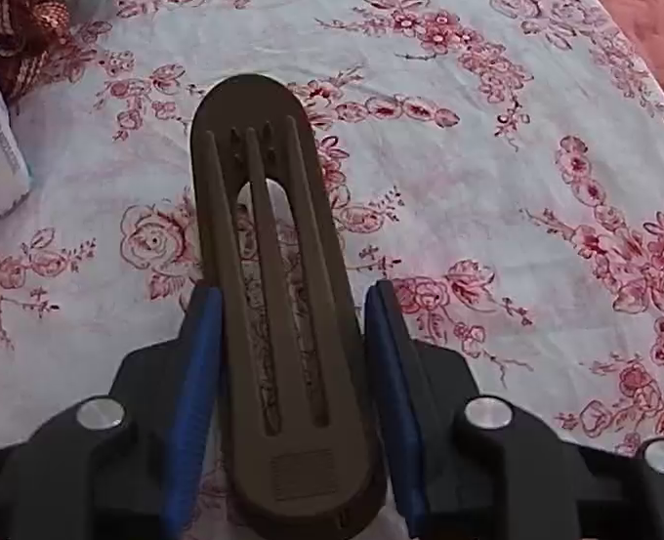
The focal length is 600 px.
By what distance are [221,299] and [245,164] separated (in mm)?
37

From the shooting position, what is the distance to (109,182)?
0.503 feet

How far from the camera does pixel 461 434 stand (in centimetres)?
7.9

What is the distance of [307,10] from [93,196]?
95mm

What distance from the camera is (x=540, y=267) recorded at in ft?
0.46

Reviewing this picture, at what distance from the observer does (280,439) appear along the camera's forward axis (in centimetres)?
9.8

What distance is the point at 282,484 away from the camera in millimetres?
95

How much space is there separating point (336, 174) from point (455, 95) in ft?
0.15

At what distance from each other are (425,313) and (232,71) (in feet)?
0.31

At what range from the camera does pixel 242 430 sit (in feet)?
0.33

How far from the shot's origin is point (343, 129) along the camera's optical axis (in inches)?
6.33

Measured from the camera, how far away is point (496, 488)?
70 millimetres

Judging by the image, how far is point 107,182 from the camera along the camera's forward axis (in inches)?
6.04

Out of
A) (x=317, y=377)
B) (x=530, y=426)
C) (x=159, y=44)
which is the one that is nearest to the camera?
(x=530, y=426)

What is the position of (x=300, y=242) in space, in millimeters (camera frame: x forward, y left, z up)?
(122, 6, 6)

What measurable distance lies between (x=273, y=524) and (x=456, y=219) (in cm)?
8.5

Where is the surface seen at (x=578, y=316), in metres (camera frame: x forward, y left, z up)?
(0.132, -0.057, -0.013)

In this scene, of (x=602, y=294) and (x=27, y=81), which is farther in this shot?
(x=27, y=81)

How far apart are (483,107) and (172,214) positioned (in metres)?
0.09

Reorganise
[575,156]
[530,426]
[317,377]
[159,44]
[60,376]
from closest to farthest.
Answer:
[530,426]
[317,377]
[60,376]
[575,156]
[159,44]

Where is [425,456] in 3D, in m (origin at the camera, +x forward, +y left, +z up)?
(0.077, -0.012, -0.025)

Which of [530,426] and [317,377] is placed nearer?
[530,426]

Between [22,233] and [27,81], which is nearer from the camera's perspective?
[22,233]
